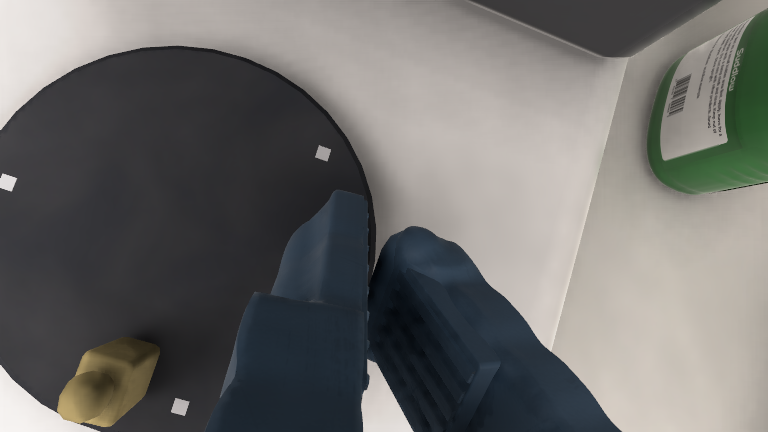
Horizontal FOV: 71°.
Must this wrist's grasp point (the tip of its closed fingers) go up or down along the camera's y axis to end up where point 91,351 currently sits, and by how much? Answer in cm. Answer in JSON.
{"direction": "down", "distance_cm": 2.3}

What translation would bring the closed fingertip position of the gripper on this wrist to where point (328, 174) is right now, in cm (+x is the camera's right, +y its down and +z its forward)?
(-1.0, -2.2, 2.3)

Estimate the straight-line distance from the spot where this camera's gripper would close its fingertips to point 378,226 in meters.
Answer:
0.04

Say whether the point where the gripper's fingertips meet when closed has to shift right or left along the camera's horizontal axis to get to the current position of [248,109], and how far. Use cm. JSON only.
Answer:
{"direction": "left", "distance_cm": 3.5}

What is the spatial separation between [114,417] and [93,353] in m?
0.02

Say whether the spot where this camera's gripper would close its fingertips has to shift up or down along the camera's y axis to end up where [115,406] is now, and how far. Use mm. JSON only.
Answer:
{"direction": "down", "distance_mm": 35}

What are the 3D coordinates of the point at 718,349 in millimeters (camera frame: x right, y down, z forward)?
(184, 73, 298)

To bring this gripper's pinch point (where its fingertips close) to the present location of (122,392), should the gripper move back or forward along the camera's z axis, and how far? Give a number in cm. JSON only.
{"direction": "back", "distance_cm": 2.3}

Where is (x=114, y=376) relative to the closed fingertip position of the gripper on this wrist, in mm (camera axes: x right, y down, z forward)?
(-55, 29, -24)

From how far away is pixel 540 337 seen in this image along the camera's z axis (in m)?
0.20

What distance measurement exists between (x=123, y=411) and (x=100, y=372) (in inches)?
0.57

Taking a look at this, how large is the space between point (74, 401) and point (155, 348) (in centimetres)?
4.1

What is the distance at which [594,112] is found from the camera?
0.21 meters

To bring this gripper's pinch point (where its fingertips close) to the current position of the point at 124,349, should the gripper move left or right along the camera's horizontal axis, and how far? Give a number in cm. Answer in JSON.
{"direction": "left", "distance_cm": 5.8}

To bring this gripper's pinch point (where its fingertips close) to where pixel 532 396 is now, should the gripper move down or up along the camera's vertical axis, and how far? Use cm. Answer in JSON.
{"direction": "down", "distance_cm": 2.3}

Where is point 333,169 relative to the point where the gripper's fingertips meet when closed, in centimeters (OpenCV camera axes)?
(-0.8, -2.4, 2.3)

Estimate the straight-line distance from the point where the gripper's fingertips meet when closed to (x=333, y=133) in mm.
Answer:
44

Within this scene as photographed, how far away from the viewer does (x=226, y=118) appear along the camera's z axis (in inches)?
6.65

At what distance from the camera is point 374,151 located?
0.19 meters

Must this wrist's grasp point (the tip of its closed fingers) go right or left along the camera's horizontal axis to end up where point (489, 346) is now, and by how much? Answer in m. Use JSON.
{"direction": "right", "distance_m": 0.028}
